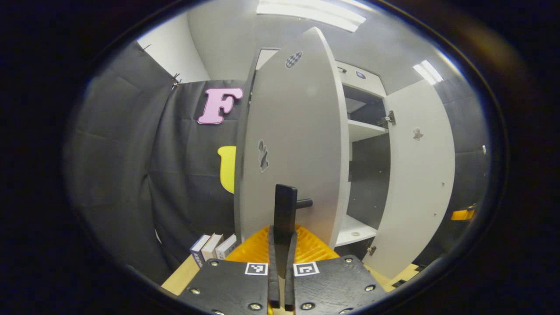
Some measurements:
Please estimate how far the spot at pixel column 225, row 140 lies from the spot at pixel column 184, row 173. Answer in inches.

13.6 inches.

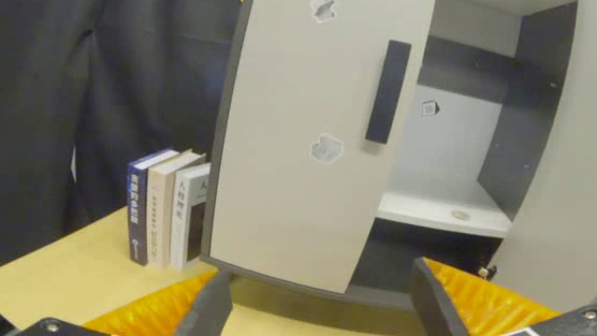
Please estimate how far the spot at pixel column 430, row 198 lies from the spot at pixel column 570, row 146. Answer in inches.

12.9 inches.

